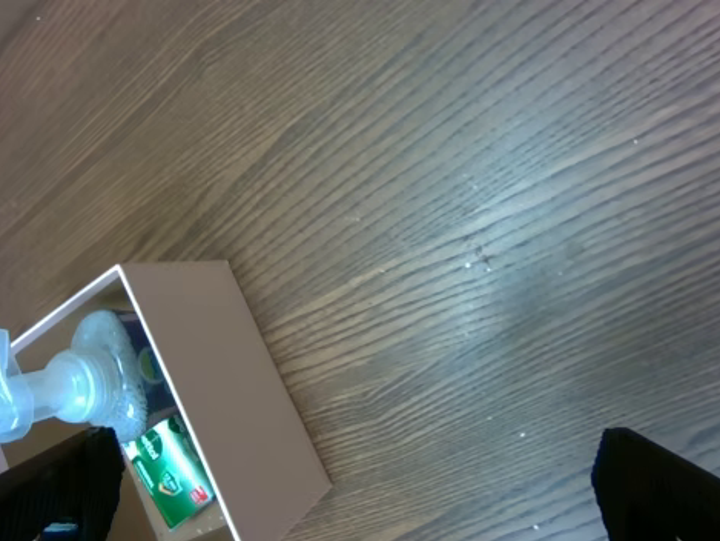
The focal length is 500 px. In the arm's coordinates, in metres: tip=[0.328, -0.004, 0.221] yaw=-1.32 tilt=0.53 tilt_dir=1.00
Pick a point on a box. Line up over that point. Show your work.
Box: at (251, 438)
Spot straight below the gripper: (490, 316)
Offset right in the image ~ -0.137 m
Offset up in the image ~ -0.078 m
Image right, in the arm's axes = (cos(yaw), sin(yaw)) = (cos(-1.32), sin(-1.32)) = (0.248, -0.969)
Image up, in the arm's axes = (-sin(yaw), cos(yaw)) = (0.969, 0.248)
Move = offset right * image right + offset up * image up = -0.137 * (0.248, -0.969) + (-0.078) * (0.969, 0.248) = (-0.110, 0.113) m
Target = tip + move = (0.328, -0.004) + (-0.110, 0.113) = (0.218, 0.109) m
Distance to move = sqrt((-0.110)**2 + 0.113**2) = 0.158 m
Lined up already (within 0.02 m)? 0.158 >= 0.02, so no
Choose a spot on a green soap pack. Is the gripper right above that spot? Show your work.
Green soap pack: at (161, 454)
Spot straight below the gripper: (490, 316)
Offset right in the image ~ -0.244 m
Offset up in the image ~ -0.119 m
Image right, in the arm's axes = (cos(yaw), sin(yaw)) = (cos(-1.32), sin(-1.32)) = (0.248, -0.969)
Image up, in the arm's axes = (-sin(yaw), cos(yaw)) = (0.969, 0.248)
Move = offset right * image right + offset up * image up = -0.244 * (0.248, -0.969) + (-0.119) * (0.969, 0.248) = (-0.176, 0.207) m
Target = tip + move = (0.328, -0.004) + (-0.176, 0.207) = (0.152, 0.203) m
Distance to move = sqrt((-0.176)**2 + 0.207**2) = 0.272 m
Lined up (within 0.02 m)? 0.272 >= 0.02, so no
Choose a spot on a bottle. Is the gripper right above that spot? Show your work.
Bottle: at (86, 389)
Spot straight below the gripper: (490, 316)
Offset right in the image ~ -0.205 m
Offset up in the image ~ -0.039 m
Image right, in the arm's axes = (cos(yaw), sin(yaw)) = (cos(-1.32), sin(-1.32)) = (0.248, -0.969)
Image up, in the arm's axes = (-sin(yaw), cos(yaw)) = (0.969, 0.248)
Move = offset right * image right + offset up * image up = -0.205 * (0.248, -0.969) + (-0.039) * (0.969, 0.248) = (-0.089, 0.189) m
Target = tip + move = (0.328, -0.004) + (-0.089, 0.189) = (0.239, 0.185) m
Distance to move = sqrt((-0.089)**2 + 0.189**2) = 0.209 m
Lined up (within 0.02 m)? 0.209 >= 0.02, so no
